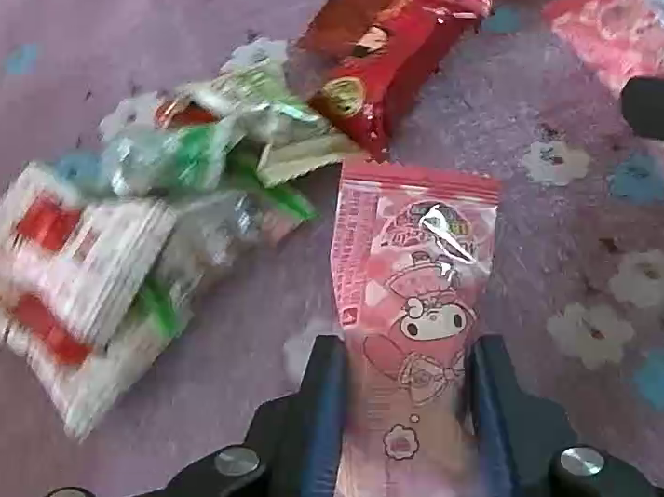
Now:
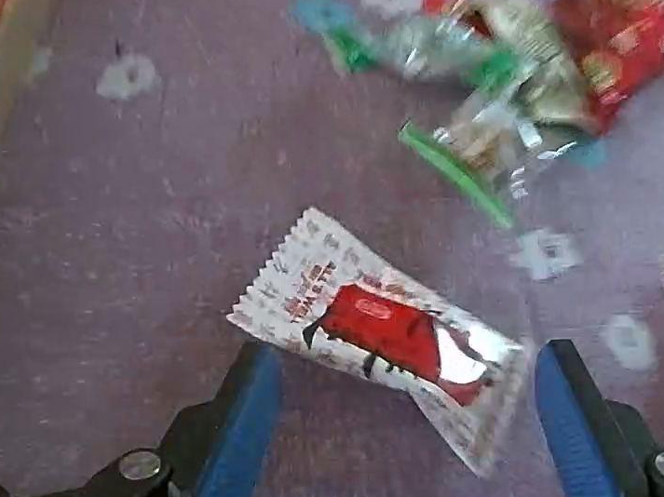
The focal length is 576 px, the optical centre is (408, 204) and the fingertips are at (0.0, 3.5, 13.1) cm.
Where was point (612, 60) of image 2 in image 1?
[358, 72]
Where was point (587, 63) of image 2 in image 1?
[329, 91]
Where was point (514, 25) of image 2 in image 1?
[223, 96]
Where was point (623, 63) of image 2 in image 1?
[370, 69]
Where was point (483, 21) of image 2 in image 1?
[200, 108]
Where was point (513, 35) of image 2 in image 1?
[227, 107]
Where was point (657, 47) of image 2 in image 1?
[422, 26]
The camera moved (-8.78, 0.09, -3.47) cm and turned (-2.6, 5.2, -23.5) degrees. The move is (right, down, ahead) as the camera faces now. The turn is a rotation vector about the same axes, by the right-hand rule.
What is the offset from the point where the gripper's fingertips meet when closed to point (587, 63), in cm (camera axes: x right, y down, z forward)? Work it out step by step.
In image 1: (329, 91)
Lens distortion: small
Without the rotation = (329, 91) rotated by (2.6, -5.2, 23.5) degrees = (334, 29)
Shift in x = 334 - 587 = -253 px
Pixels from centre = 334 - 408 = -74 px
Depth = (focal length × move right - pixels from centre × move ahead) / shift = (576 × (-8.78) - (-74) × (-3.47)) / (-253) = (-5057.28 - 256.78) / (-253) = -5314.06 / (-253) = 21.0 cm
Right of the camera ≈ 6.9 cm
Down from the camera ≈ -5.4 cm
Offset = (right, down, depth) - fingertips = (6.9, -5.4, 21.0) - (0.0, 3.5, 13.1) = (6.9, -8.9, 7.9) cm
Would the fingertips close on that exact spot? no
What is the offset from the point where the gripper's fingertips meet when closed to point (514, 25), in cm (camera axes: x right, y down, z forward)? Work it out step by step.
In image 1: (223, 96)
Lens distortion: small
Without the rotation = (223, 96) rotated by (2.6, -5.2, 23.5) degrees = (229, -13)
Shift in x = 229 - 514 = -285 px
Pixels from centre = 229 - 408 = -179 px
Depth = (focal length × move right - pixels from centre × move ahead) / shift = (576 × (-8.78) - (-179) × (-3.47)) / (-285) = (-5057.28 - 621.13) / (-285) = -5678.41 / (-285) = 19.9 cm
Right of the camera ≈ 3.9 cm
Down from the camera ≈ -6.5 cm
Offset = (right, down, depth) - fingertips = (3.9, -6.5, 19.9) - (0.0, 3.5, 13.1) = (3.9, -10.0, 6.8) cm
Would the fingertips close on that exact spot? no
